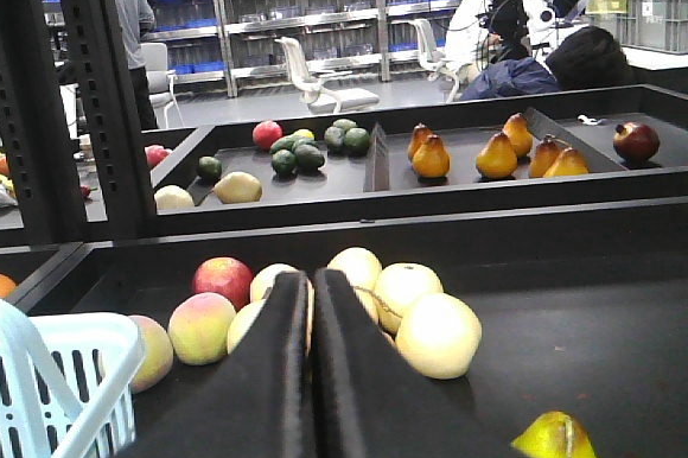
### Based on the wrist camera, what up or down move of the end effector aligns it with the basket at pixel (30, 393) (meters)?
down 0.148 metres

### can u tell if the basket at pixel (30, 393) is left or right of gripper
left

### How much farther forward along the tool axis is the basket at pixel (30, 393) than the fingertips (meters)?
approximately 0.144 metres

